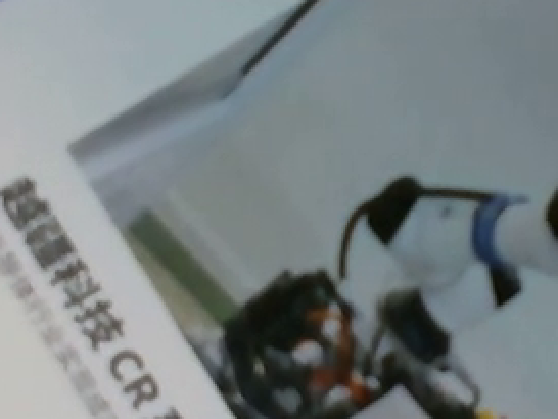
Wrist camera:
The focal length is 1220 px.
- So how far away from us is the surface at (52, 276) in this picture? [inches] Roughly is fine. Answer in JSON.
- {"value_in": 6}
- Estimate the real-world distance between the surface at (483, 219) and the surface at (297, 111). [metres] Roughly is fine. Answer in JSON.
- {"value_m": 0.02}
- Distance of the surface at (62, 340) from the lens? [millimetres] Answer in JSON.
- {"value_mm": 141}
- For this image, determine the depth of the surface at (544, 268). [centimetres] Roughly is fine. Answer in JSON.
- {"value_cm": 13}
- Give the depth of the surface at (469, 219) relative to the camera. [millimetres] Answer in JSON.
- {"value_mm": 128}
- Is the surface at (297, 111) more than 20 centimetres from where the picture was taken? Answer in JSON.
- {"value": false}
